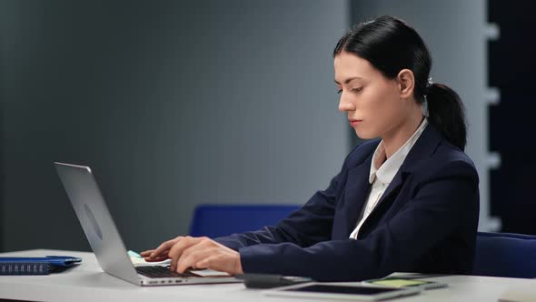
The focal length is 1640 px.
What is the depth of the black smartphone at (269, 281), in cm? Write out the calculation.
Edge pixels: (242, 281), (311, 281)
Physical span across the view ≈ 12.1 cm
Apparent span = 311 - 242 = 69 px
Distance = focal length · physical span / apparent span = 1640 · 12.1 / 69 = 287.6 cm
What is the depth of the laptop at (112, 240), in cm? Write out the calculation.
Edge pixels: (55, 161), (216, 283)
Physical span across the view ≈ 37.1 cm
Apparent span = √((216 - 55)² + (283 - 161)²) = 202 px
Distance = focal length · physical span / apparent span = 1640 · 37.1 / 202 = 301.2 cm
